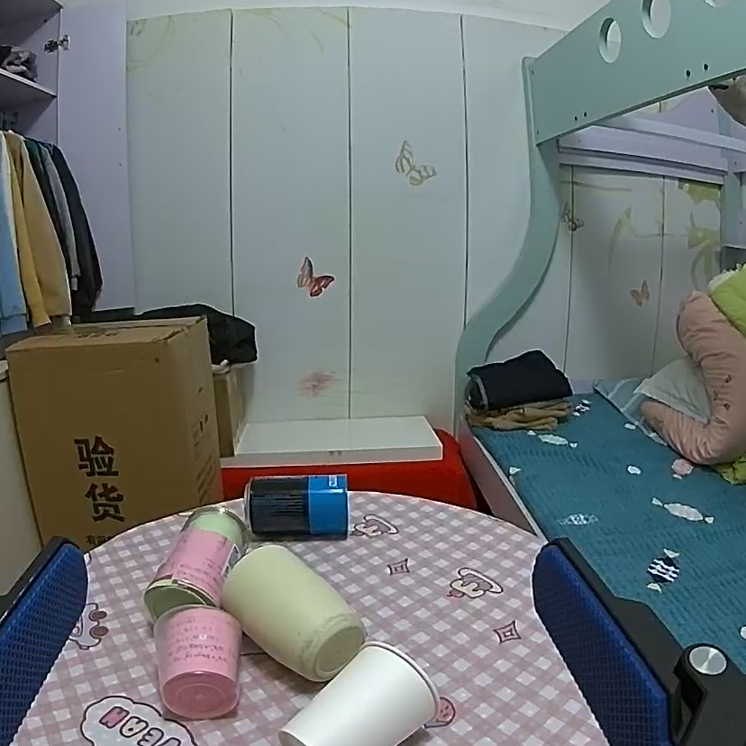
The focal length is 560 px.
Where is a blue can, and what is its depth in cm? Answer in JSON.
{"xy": [284, 506], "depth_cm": 58.4}
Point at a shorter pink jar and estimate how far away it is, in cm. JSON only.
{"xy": [198, 641], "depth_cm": 36.0}
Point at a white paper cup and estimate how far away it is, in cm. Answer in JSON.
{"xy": [378, 697], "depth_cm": 30.0}
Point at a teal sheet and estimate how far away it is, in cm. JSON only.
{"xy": [689, 542], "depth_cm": 94.0}
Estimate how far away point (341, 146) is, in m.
1.71
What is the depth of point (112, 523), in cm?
128.1
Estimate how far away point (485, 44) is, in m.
1.59
